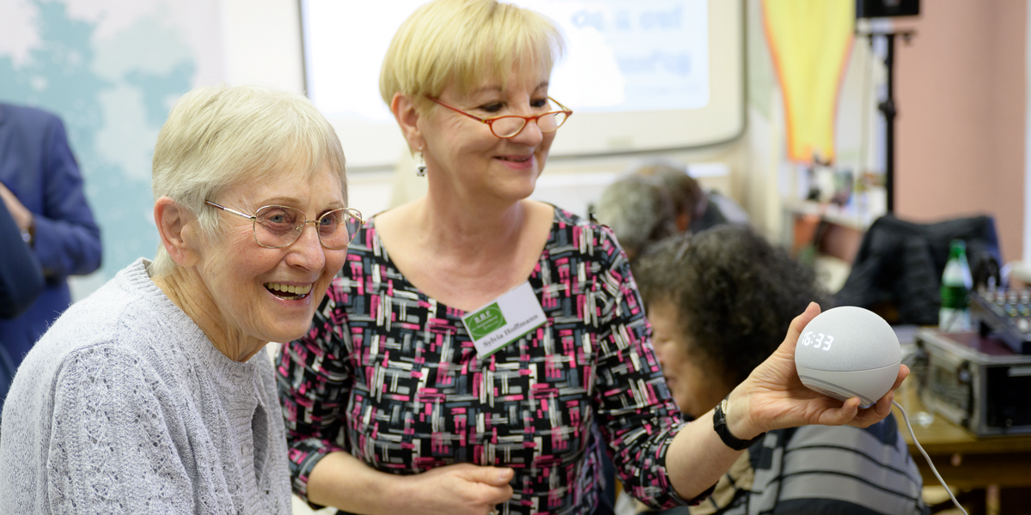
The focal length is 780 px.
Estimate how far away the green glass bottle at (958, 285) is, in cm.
277.5
